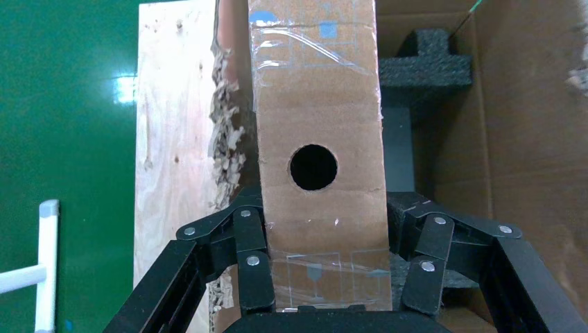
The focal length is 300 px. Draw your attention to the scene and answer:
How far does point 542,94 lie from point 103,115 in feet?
1.806

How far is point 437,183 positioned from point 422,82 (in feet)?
0.563

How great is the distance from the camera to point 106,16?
46.1 cm

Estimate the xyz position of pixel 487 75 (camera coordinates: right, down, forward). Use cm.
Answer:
(22.7, -11.2, 35.2)

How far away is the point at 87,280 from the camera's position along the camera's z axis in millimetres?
455

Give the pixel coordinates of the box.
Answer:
[316,104]

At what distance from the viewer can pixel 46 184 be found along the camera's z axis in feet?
1.510

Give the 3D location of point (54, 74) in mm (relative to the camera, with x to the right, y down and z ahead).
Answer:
(-371, -148, 461)

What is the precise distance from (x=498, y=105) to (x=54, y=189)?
24.36 inches

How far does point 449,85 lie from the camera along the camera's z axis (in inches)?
15.08

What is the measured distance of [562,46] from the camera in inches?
10.10

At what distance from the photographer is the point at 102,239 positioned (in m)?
0.454

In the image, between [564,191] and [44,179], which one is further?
[44,179]

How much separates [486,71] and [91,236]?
588 mm

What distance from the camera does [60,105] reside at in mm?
460

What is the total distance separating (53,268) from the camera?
45.3 cm

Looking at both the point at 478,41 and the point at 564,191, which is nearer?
the point at 564,191
